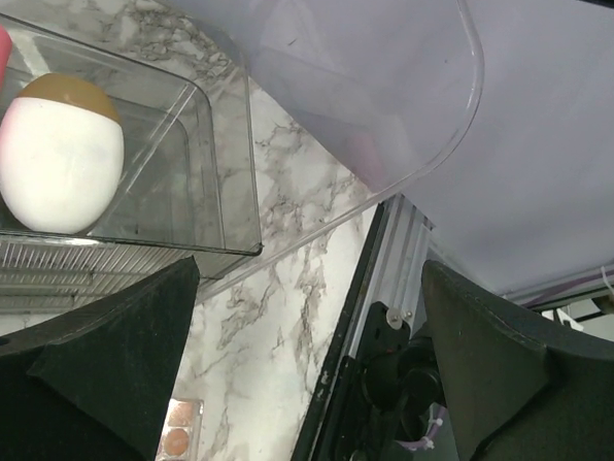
Question: am i left of the small palette at (180, 435)
Answer: nope

Question: Guess how far the small palette at (180, 435) is from the lens. Tell me briefly.
Answer: Estimated at 31.8 cm.

